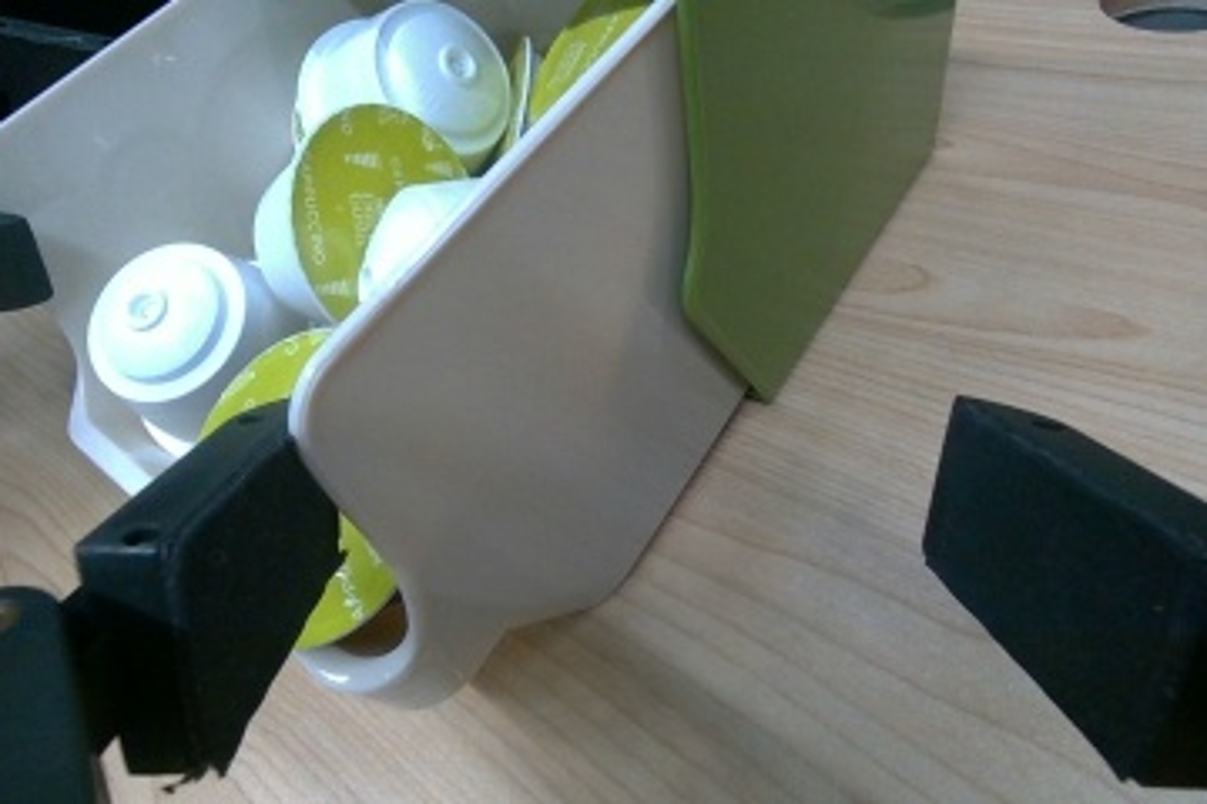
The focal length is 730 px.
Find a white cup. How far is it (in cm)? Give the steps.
Location: (414, 58)
Edges: (304, 62), (507, 94)
Size in the image = √((507 − 304)² + (94 − 62)²) = 206 px
True size ≈ 5.0 cm
Depth = focal length × true size ÷ size in the image = 730 × 5.0 ÷ 206 = 17.7 cm
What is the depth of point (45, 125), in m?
0.162
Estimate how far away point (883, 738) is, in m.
0.142
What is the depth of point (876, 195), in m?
0.208
